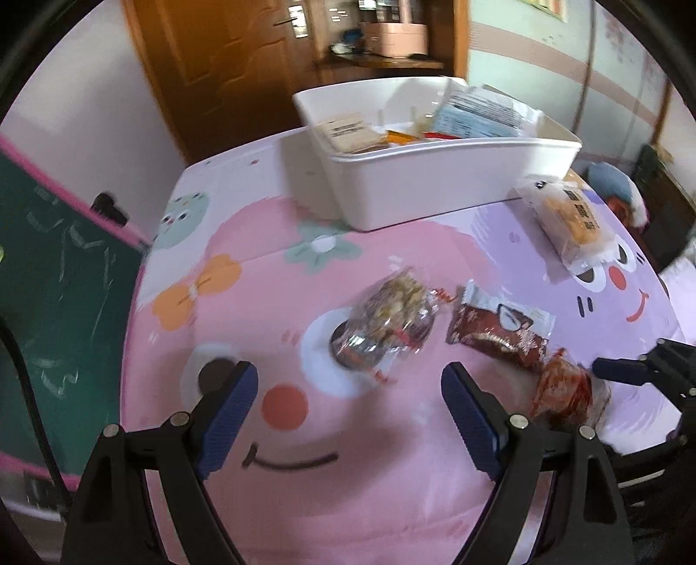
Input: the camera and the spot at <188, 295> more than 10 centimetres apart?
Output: yep
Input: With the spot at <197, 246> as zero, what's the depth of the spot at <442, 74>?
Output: 37.8 centimetres
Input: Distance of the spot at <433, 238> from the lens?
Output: 23.4 centimetres
